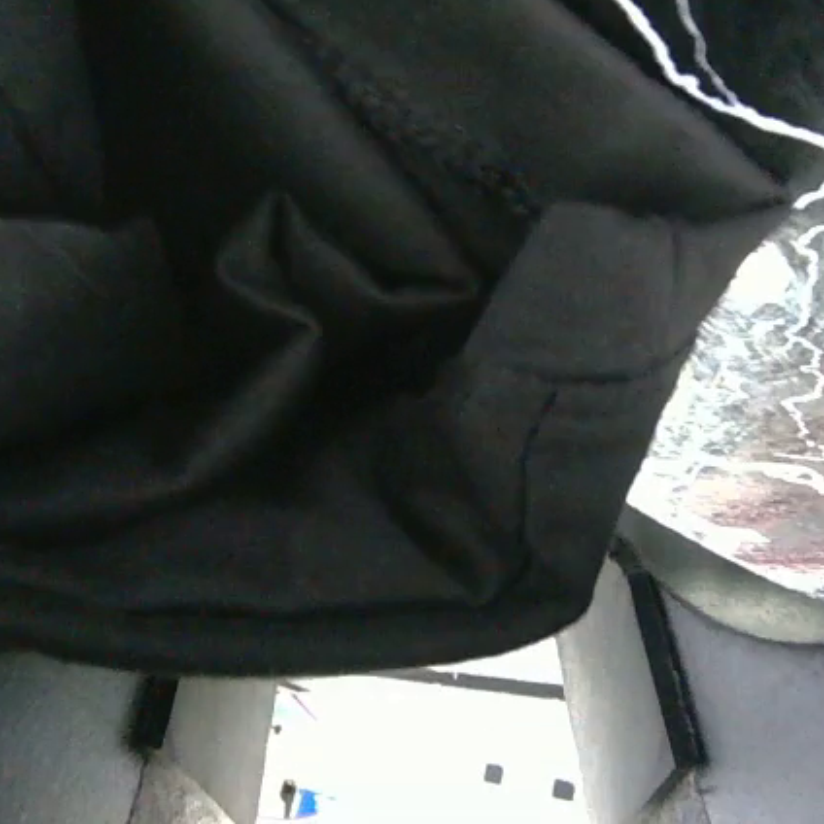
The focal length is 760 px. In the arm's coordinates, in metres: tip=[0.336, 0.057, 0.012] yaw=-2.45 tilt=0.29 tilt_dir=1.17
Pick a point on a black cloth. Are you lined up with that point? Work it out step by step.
Black cloth: at (263, 269)
Spot straight below the gripper: (421, 443)
Offset right in the image: about -0.013 m
Offset up in the image: about 0.067 m
Image right, in the arm's axes = (cos(yaw), sin(yaw)) = (cos(-2.45), sin(-2.45)) = (-0.770, -0.638)
Image up, in the arm's axes = (-sin(yaw), cos(yaw)) = (0.638, -0.770)
Move = offset right * image right + offset up * image up = -0.013 * (-0.770, -0.638) + 0.067 * (0.638, -0.770) = (0.053, -0.043) m
New position = tip + move = (0.336, 0.057) + (0.053, -0.043) = (0.389, 0.014) m
Length of the move = sqrt(0.053^2 + (-0.043)^2) = 0.068 m
Lined up (within 0.02 m)? 0.068 >= 0.02, so no
